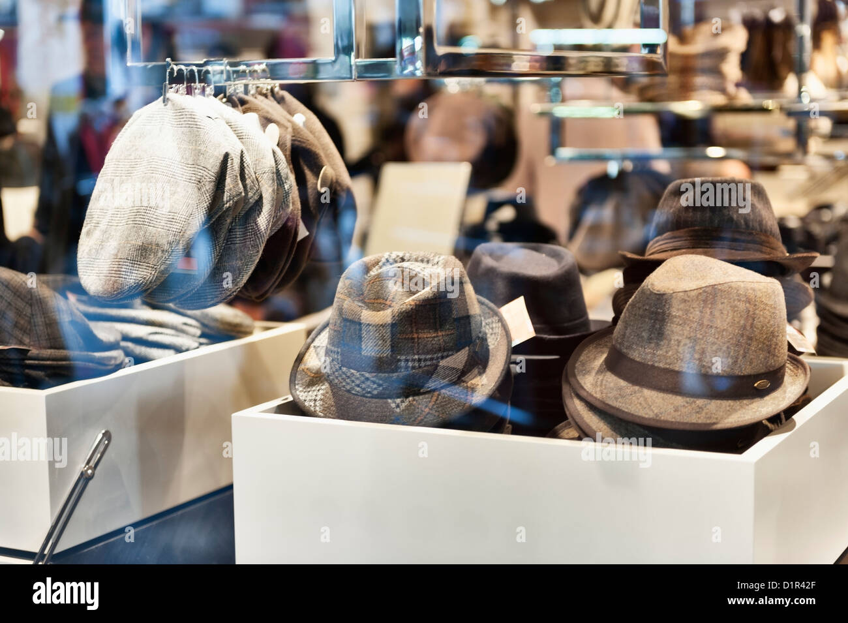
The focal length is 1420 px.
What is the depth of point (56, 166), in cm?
190.0
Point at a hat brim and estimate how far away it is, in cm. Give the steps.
Position in the image: (672, 404)
Edge pixels: (567, 381), (791, 404)
Size in the image = √((791 − 567)² + (404 − 381)²) = 225 px
Physical size ≈ 24.9 cm
Depth = focal length × physical size ÷ size in the image = 1420 × 24.9 ÷ 225 = 157.1 cm
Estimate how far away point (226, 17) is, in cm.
186.8
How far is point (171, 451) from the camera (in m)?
1.952
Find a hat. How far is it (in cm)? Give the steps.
Position in the image: (694, 350)
Edge pixels: (565, 376), (785, 333)
Size in the image = √((785 − 565)² + (376 − 333)²) = 224 px
Physical size ≈ 24.9 cm
Depth = focal length × physical size ÷ size in the image = 1420 × 24.9 ÷ 224 = 157.8 cm
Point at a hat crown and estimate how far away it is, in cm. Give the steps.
Position in the image: (703, 323)
Edge pixels: (621, 316), (785, 323)
Size in the image = √((785 − 621)² + (323 − 316)²) = 164 px
Physical size ≈ 18.1 cm
Depth = focal length × physical size ÷ size in the image = 1420 × 18.1 ÷ 164 = 156.7 cm
